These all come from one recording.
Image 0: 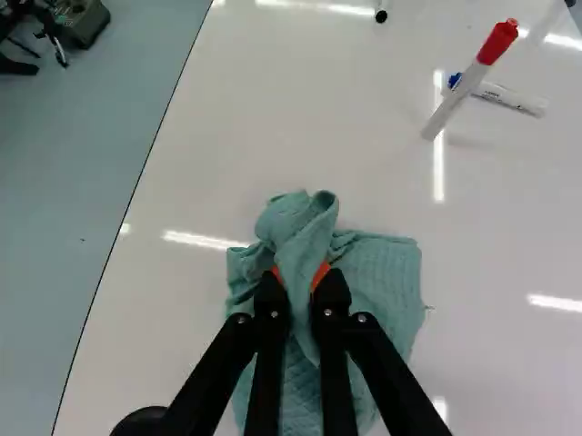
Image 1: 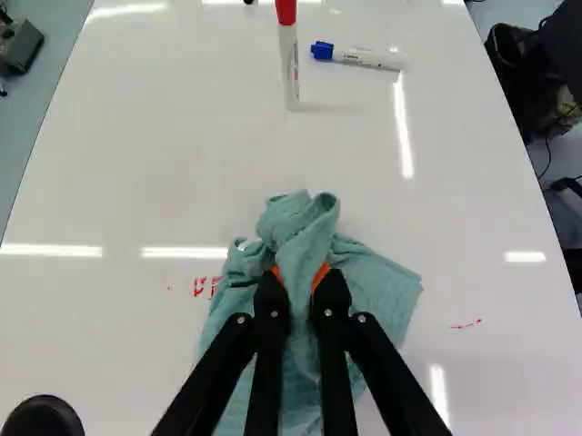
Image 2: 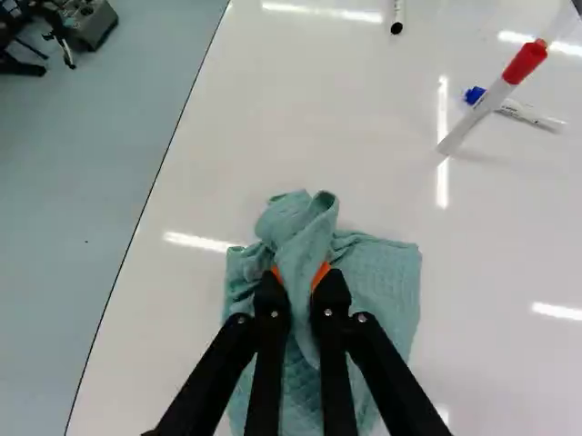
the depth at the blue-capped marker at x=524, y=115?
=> 10.2 in
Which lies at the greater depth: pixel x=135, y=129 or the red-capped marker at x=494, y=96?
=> Pixel x=135, y=129
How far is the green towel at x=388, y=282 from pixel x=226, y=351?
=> 5.9 in
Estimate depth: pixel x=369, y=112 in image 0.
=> 10.6 in
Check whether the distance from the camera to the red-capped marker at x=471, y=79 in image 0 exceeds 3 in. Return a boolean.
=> True
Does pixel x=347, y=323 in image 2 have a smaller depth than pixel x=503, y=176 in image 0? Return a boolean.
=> True
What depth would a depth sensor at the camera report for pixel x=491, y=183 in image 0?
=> 9.4 in
